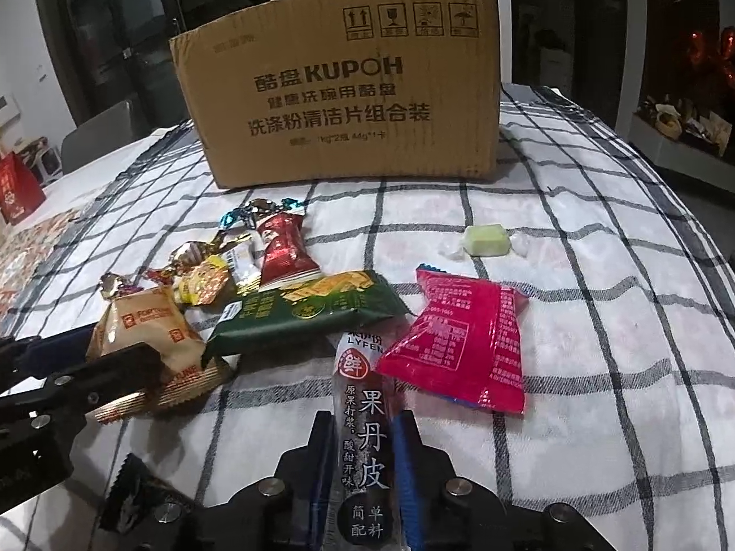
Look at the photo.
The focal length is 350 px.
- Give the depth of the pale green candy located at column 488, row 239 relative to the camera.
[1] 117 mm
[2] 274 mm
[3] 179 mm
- 3
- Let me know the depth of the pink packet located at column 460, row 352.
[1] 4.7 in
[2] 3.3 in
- 1
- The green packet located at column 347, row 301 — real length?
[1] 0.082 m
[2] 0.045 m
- 1
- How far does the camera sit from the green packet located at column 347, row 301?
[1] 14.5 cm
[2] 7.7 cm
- 1
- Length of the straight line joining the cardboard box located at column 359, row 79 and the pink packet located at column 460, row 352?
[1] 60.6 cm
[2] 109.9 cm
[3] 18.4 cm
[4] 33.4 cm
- 3
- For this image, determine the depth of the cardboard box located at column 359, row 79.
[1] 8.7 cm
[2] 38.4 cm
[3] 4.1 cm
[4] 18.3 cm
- 4
